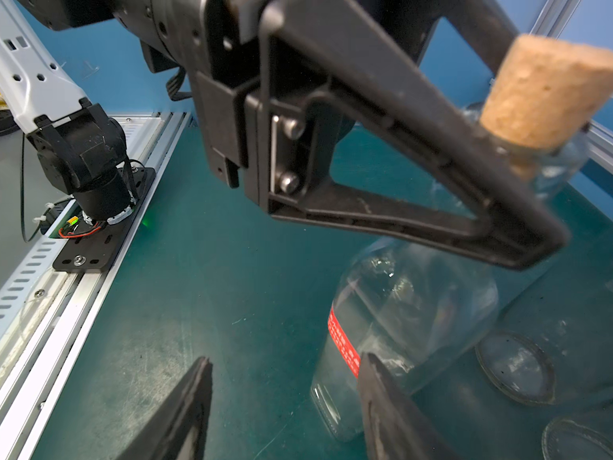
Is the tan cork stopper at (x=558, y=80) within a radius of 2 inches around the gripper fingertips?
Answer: No
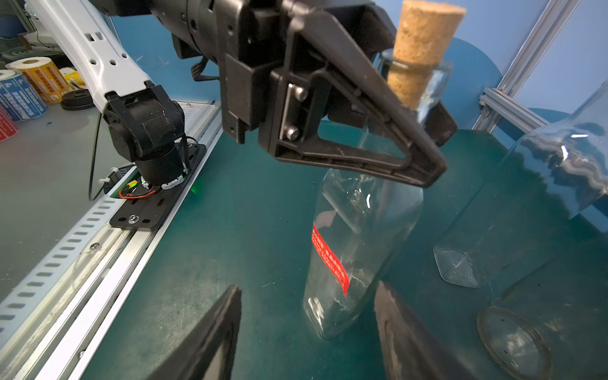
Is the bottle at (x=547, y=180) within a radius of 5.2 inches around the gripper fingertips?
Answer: No
